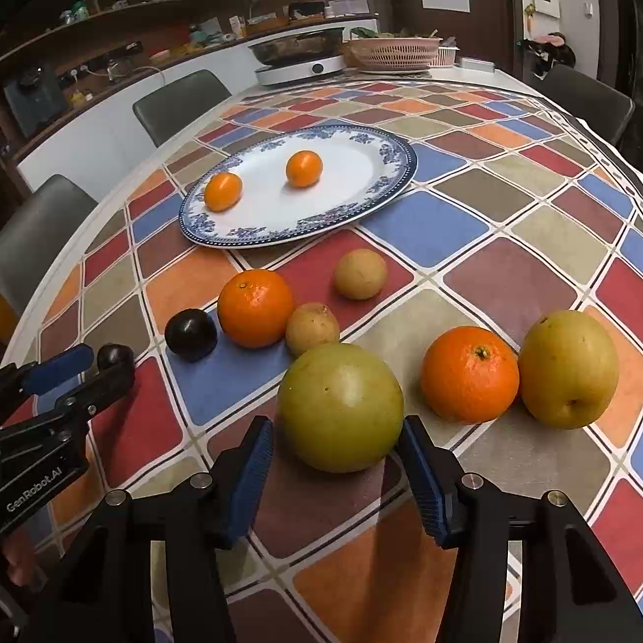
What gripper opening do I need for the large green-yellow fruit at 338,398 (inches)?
~1.7 inches
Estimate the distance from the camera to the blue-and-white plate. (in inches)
~9.4 inches
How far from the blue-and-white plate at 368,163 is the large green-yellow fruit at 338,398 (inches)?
~9.0 inches
